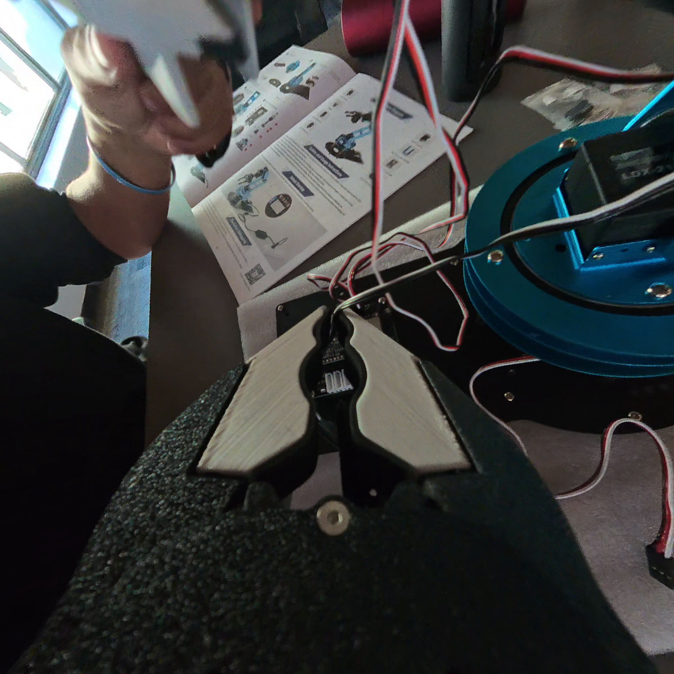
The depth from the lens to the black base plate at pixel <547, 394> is 16 cm.
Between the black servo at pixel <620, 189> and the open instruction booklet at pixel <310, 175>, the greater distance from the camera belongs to the open instruction booklet.
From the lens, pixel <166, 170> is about 28 cm away.
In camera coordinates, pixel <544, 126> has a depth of 25 cm.
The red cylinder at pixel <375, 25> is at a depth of 34 cm.
